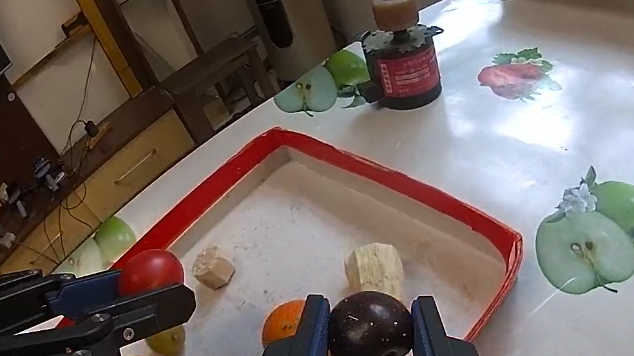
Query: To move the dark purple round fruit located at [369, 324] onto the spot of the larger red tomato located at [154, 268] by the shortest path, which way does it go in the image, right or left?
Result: Left
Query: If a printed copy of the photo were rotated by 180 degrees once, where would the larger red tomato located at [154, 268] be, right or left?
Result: Right
